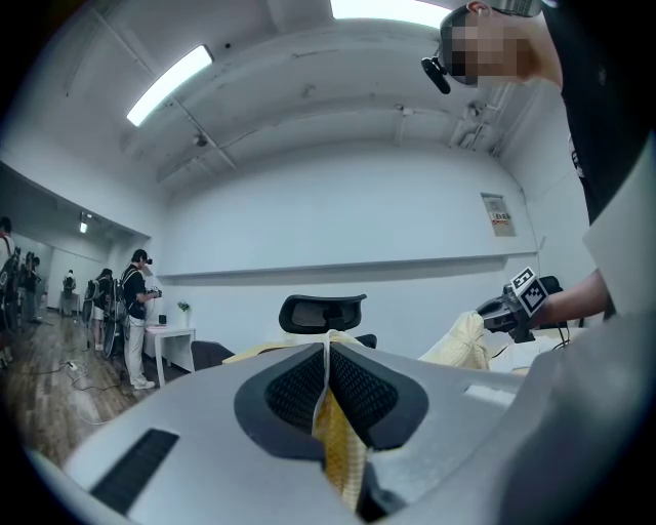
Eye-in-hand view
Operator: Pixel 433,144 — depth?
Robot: Pixel 433,144 lies at roughly 152 cm from the camera.
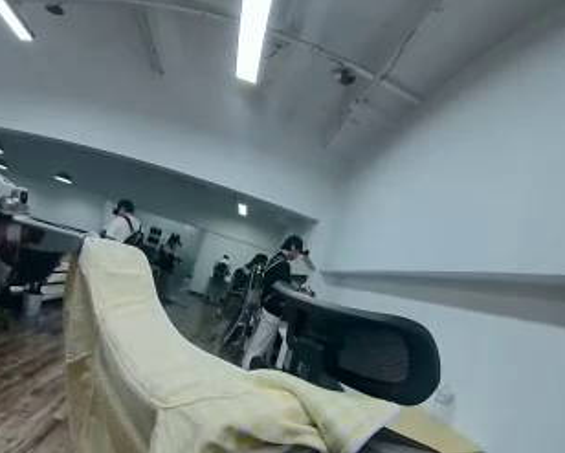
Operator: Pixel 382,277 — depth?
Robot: Pixel 382,277 lies at roughly 218 cm from the camera.
